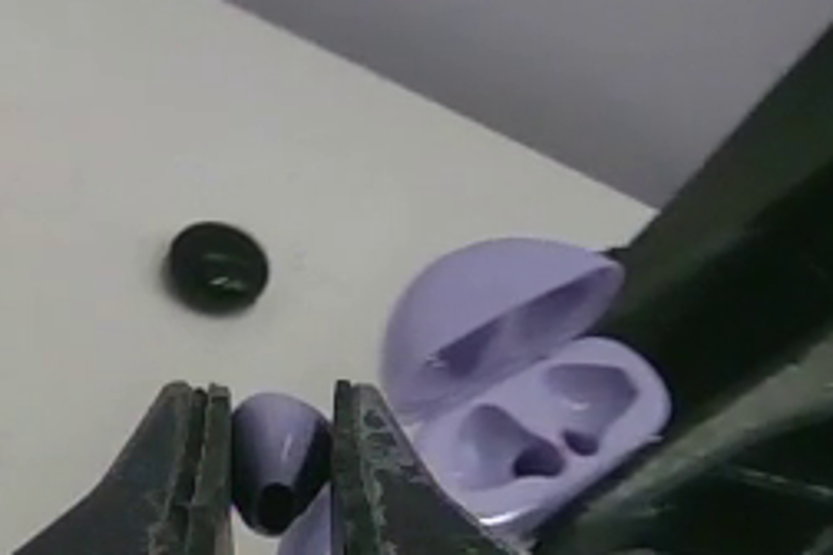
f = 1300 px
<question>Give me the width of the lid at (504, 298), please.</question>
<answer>Best guess: 20 millimeters.</answer>
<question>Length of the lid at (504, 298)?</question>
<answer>Around 38 millimeters, longest side.</answer>
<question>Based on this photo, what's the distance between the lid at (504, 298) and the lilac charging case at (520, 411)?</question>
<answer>~19 millimeters</answer>
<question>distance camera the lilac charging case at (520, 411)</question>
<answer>Depth: 202 millimeters.</answer>
